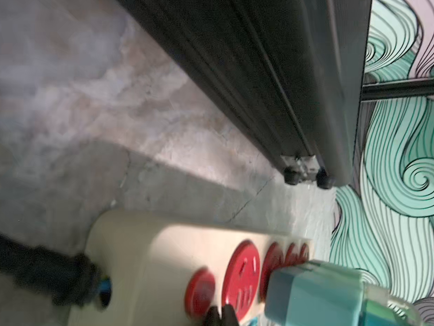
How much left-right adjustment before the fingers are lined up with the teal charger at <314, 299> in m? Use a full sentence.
With respect to the gripper tips, the lateral displacement of the teal charger at <314, 299> is 0.049 meters to the right.
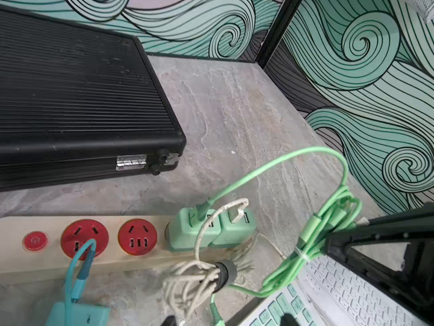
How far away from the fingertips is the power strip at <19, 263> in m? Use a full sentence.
From the fingertips, the distance to the power strip at <19, 263> comes to 0.184 meters.
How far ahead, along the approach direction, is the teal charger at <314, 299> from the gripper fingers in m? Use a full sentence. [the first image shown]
Moving straight along its axis, the tool tip reaches the level of the teal charger at <314, 299> after 0.020 meters.
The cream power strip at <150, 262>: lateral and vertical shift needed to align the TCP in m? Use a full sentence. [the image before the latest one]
In the wrist camera view, aligning the jaws with the cream power strip at <150, 262> takes a move of 0.020 meters to the left and 0.037 meters up.
